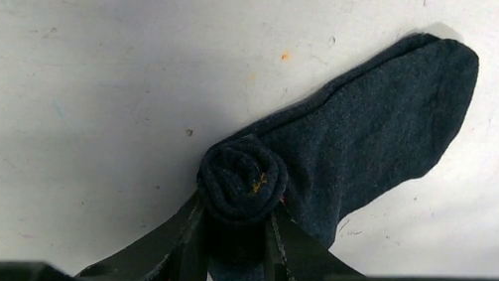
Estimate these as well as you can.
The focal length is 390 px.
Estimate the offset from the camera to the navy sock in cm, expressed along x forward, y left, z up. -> (17.7, -5.5, 0.8)
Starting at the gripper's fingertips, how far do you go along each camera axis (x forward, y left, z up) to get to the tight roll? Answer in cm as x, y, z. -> (-1.2, -0.2, 0.9)
